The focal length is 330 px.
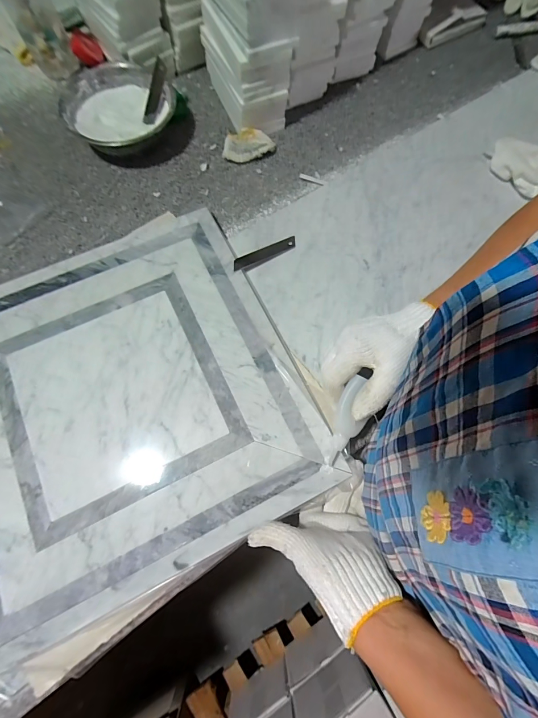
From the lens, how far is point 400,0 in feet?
1.742

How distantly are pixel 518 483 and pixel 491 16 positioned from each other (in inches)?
37.50

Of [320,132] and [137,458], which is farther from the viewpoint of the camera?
[320,132]

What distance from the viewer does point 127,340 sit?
1.300 feet

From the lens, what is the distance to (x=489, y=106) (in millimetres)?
563

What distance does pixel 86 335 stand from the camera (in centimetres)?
39.8

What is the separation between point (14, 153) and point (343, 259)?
1.819ft

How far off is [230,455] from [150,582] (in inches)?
5.54

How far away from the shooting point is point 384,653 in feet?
0.809

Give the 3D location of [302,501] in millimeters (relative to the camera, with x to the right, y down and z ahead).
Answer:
(36, 150, 342)

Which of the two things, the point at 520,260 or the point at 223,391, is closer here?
the point at 520,260

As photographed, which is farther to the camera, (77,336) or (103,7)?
(103,7)

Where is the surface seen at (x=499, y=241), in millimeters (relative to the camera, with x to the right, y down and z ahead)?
(236, -120, 333)

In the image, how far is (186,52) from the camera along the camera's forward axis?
1.851 feet

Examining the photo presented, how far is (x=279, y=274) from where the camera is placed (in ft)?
1.455

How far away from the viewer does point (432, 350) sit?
0.754 feet

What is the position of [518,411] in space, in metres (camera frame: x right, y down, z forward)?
(0.112, 0.023, 0.147)

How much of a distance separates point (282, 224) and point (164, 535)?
418mm

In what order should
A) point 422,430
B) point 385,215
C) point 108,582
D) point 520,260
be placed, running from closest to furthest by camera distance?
point 520,260
point 422,430
point 108,582
point 385,215

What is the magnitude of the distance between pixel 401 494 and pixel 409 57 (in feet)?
2.597

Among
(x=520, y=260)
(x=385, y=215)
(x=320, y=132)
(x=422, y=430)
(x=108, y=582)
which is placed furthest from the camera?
(x=320, y=132)

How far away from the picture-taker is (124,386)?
0.378 meters

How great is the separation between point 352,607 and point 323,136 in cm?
63.5
